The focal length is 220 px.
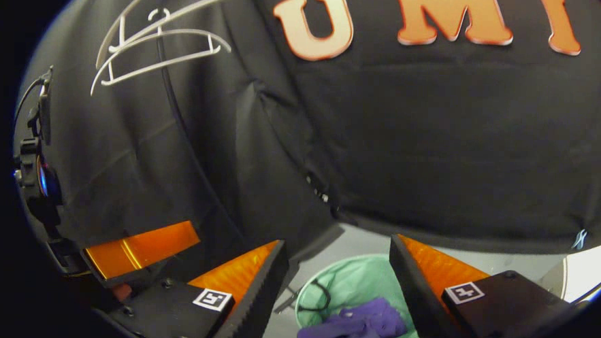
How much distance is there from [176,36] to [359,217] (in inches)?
49.66

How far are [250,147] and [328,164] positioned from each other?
1.239 ft

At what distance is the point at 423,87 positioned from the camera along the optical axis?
57.2 centimetres

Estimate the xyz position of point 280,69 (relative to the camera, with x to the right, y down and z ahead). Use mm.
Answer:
(-98, -483, 857)

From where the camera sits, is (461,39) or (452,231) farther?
(452,231)

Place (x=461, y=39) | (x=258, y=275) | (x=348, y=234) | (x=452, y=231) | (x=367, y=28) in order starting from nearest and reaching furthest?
(x=258, y=275), (x=461, y=39), (x=367, y=28), (x=452, y=231), (x=348, y=234)

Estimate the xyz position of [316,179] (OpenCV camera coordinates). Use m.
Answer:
(0.085, 0.061, 1.140)

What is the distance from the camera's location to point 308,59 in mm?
744

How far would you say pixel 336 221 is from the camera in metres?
1.302

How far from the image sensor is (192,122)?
778 mm

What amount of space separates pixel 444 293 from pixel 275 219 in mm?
1103

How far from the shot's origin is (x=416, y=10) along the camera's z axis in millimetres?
422

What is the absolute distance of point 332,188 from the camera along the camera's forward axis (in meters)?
1.105

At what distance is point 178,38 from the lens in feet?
1.854

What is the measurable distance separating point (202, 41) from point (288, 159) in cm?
74.2

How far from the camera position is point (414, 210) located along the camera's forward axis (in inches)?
34.63

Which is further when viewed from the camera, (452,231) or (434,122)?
(452,231)

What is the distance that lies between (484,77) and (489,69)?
0.121 feet

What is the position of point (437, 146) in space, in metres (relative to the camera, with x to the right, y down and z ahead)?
(0.479, -0.082, 0.658)

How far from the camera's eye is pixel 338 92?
0.761m

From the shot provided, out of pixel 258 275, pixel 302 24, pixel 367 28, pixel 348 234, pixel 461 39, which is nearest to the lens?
pixel 258 275

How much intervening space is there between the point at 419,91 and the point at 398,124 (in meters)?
0.160

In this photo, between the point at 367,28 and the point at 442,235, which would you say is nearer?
the point at 367,28
